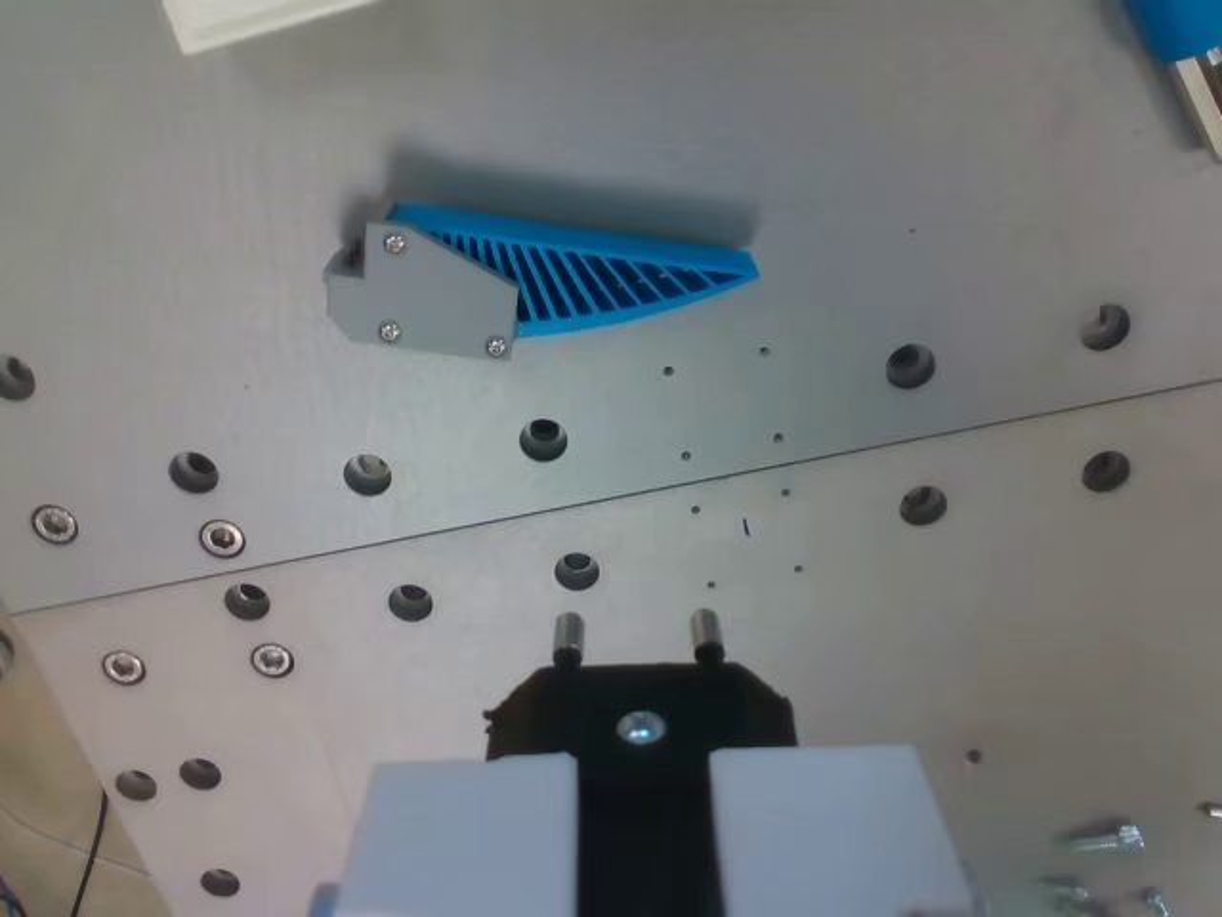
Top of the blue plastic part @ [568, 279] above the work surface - 34 millimetres
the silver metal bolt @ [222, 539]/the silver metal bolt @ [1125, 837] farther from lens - the silver metal bolt @ [1125, 837]
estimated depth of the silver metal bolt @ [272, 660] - 493 millimetres
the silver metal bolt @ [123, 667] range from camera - 493 millimetres
